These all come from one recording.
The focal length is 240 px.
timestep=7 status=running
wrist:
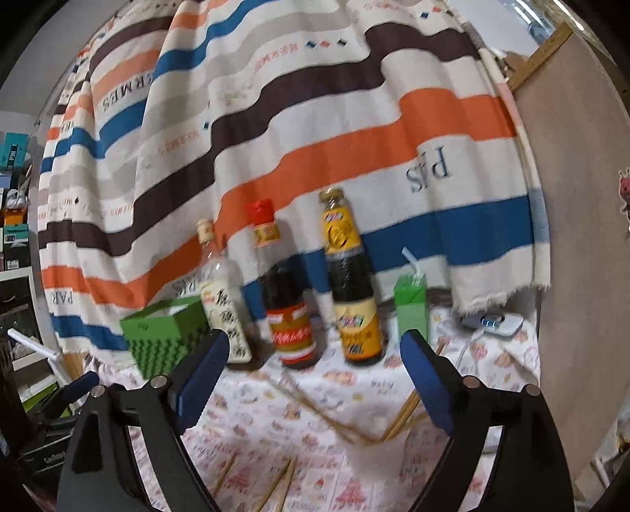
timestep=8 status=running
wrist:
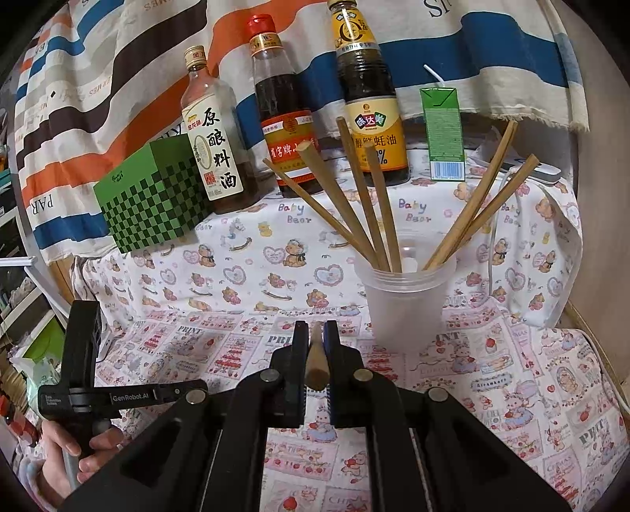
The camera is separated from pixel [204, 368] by 26 cm.
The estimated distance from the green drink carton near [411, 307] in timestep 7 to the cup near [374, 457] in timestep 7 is 19 cm.
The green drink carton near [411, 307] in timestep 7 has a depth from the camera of 29 cm.
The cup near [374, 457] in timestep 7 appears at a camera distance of 21 cm.
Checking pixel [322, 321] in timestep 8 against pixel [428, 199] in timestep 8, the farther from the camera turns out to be pixel [322, 321] in timestep 8.
